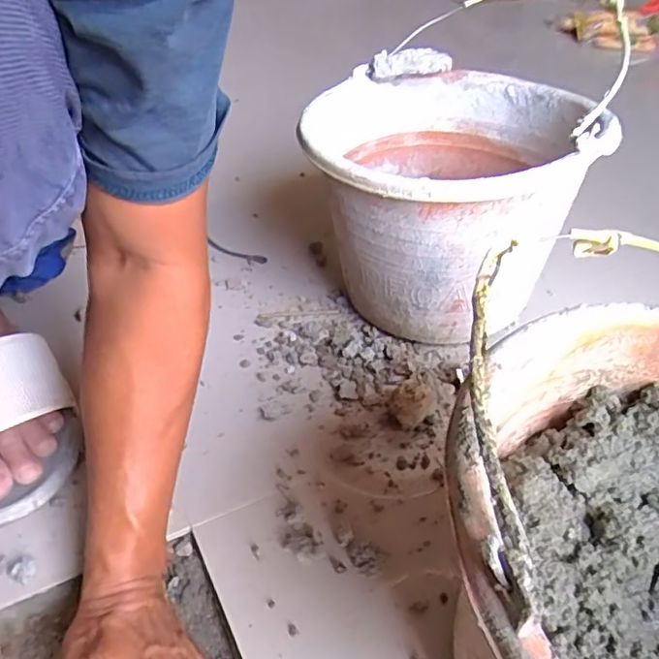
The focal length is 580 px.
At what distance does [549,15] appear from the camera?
145.9 cm

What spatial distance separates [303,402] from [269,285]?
162 mm

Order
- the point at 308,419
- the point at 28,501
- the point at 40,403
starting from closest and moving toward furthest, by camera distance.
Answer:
the point at 28,501 < the point at 40,403 < the point at 308,419

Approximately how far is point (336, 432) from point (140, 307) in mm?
214

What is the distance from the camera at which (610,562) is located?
304 mm

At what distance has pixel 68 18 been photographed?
239 millimetres

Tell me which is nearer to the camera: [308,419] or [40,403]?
[40,403]

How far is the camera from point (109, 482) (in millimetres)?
357

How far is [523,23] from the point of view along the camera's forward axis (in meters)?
1.513

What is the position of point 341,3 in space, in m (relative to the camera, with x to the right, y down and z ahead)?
(0.037, -1.004, 1.797)

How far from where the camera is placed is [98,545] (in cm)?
35.9

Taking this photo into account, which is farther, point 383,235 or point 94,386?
point 383,235

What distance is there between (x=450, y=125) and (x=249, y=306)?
0.297m

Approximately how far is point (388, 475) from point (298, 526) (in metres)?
0.086

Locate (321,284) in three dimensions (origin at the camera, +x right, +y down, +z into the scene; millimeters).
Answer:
(-9, -50, 641)

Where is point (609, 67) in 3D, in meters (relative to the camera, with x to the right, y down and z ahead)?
(0.622, -0.584, 1.300)

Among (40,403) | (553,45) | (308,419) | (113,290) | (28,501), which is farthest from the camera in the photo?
(553,45)

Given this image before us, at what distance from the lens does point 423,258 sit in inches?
18.93

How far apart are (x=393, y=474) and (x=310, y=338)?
0.166 metres

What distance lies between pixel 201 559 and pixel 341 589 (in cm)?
10.2

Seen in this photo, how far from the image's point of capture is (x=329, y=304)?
617 millimetres

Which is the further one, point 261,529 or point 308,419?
point 308,419

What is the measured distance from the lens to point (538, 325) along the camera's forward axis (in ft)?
1.057
